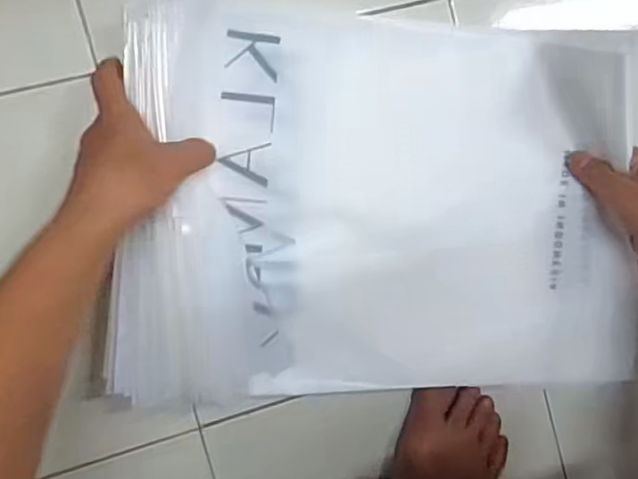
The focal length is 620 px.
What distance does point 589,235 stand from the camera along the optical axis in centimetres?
51.5

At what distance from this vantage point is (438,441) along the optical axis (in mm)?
547

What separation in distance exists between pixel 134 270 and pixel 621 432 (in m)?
0.446

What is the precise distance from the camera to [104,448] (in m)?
0.538

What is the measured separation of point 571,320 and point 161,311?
347mm

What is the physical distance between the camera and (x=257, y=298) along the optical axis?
49.3 cm

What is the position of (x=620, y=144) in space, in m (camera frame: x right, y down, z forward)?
(0.245, -0.077, 0.475)

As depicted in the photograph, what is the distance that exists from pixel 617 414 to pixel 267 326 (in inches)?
12.97

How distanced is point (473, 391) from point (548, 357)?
0.077 meters

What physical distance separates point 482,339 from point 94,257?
0.348 meters

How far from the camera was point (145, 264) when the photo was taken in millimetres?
474

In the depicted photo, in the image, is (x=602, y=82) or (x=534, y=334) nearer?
(x=602, y=82)

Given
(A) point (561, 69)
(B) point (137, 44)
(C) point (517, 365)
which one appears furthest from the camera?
(C) point (517, 365)

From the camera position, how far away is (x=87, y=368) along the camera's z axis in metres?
0.528

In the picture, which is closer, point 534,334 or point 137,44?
point 137,44

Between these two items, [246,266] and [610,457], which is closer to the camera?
[246,266]

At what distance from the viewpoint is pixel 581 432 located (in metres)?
0.559

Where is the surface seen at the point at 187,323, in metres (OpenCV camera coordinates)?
(-0.093, 0.060, 0.468)

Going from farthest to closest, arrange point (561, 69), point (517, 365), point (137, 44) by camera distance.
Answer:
point (517, 365) > point (561, 69) > point (137, 44)

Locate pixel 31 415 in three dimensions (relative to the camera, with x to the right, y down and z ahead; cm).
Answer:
(-14.1, 8.6, 33.1)

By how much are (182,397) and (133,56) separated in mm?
254

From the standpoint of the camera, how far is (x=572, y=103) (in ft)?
1.663

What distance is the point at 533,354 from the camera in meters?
0.557
